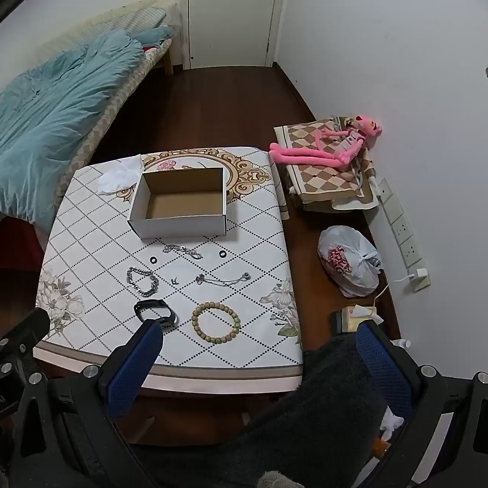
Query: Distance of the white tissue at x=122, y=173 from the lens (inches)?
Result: approximately 18.9 in
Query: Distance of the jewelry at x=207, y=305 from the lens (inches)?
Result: approximately 14.9 in
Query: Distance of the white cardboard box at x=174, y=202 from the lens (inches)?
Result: approximately 18.2 in
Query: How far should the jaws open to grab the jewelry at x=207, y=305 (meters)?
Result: approximately 0.080 m
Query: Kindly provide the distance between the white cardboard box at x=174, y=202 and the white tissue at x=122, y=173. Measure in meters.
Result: approximately 0.187 m
